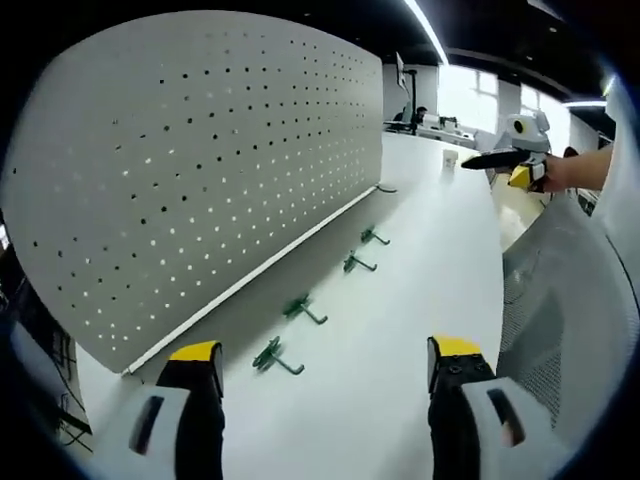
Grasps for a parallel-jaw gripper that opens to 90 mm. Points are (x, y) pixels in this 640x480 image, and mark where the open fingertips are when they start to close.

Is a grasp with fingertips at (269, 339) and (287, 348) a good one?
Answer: Yes

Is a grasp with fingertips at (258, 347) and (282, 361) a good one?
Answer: Yes

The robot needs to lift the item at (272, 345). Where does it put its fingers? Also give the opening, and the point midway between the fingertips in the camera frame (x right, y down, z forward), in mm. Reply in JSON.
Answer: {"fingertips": [[260, 349], [278, 362]], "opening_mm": 27, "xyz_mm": [-59, 120, 201]}

